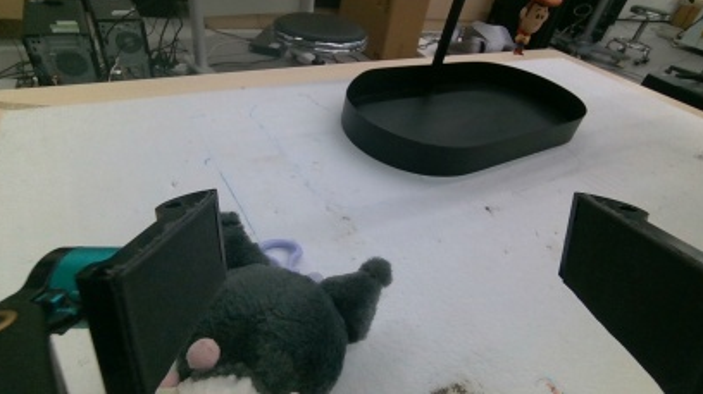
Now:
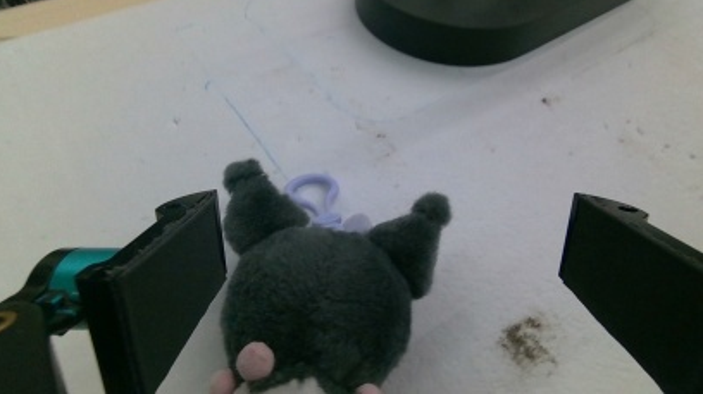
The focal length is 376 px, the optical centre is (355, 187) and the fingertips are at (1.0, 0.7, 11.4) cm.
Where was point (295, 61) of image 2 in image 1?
[284, 153]
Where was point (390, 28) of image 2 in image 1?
[366, 138]
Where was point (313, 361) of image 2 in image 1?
[251, 364]
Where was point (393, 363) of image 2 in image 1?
[323, 388]
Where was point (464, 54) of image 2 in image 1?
[424, 165]
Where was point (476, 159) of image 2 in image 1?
[424, 246]
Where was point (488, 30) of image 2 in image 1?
[443, 147]
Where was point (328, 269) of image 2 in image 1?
[278, 293]
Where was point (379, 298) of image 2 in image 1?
[317, 323]
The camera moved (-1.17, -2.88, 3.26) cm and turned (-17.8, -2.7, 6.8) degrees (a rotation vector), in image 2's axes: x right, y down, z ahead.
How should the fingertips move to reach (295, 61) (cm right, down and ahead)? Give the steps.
In image 1: (284, 153)
Lens distortion: small, but there's too little parallax to triangulate reliably
Depth by eye ≈ 25.9 cm
Right of the camera = (x - centre x) * depth / focal length = (295 - 355) * 25.9 / 376 = -4.1 cm
Down from the camera = (y - centre y) * depth / focal length = (61 - 187) * 25.9 / 376 = -8.7 cm
From the fingertips = (right, down, depth) - fingertips = (-4.1, -8.7, 25.9) - (1.0, 0.7, 11.4) = (-5.1, -9.4, 14.5) cm
If I closed now, would that point be between the fingertips? no
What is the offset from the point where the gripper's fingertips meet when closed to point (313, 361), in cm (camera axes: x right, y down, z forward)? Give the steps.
In image 1: (251, 364)
Lens distortion: small
Without the rotation = (251, 364) rotated by (17.8, 2.7, -6.8) degrees = (291, 244)
Disparity in y = 244 - 361 = -117 px
Pixels from centre = 244 - 187 = 57 px
Depth = (focal length * move down - pixels from centre * move ahead) / disparity = (376 * (-2.88) - 57 * 3.26) / (-117) = (-1082.88 - 185.82) / (-117) = -1268.7 / (-117) = 10.8 cm
Right of the camera = (x - centre x) * depth / focal length = (313 - 355) * 10.8 / 376 = -1.2 cm
Down from the camera = (y - centre y) * depth / focal length = (361 - 187) * 10.8 / 376 = 5.0 cm
From the fingertips = (right, down, depth) - fingertips = (-1.2, 5.0, 10.8) - (1.0, 0.7, 11.4) = (-2.2, 4.3, -0.6) cm
If I closed now, would that point be between the fingertips? no
